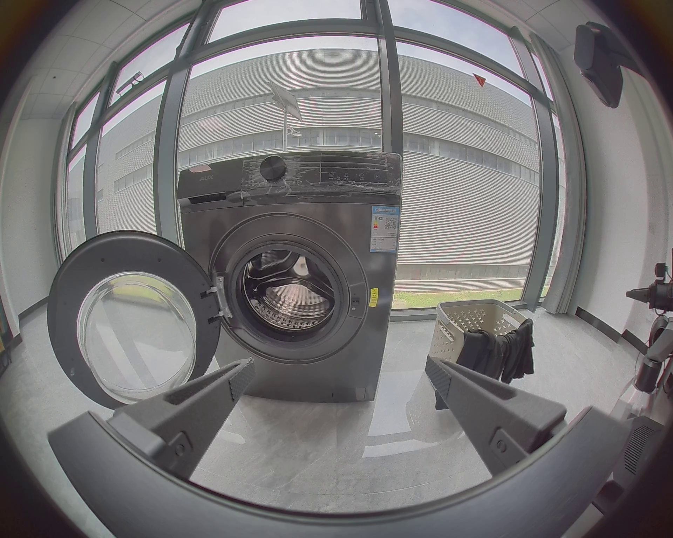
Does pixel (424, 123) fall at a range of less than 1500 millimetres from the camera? yep
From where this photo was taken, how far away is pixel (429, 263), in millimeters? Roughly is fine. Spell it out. one thousand one hundred thirty-seven millimetres
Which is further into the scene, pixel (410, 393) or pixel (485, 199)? pixel (485, 199)
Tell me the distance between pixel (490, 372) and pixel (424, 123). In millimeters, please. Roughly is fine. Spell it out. one thousand two hundred eighty-three millimetres
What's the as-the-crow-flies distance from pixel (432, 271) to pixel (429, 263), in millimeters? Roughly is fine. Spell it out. sixty-eight millimetres
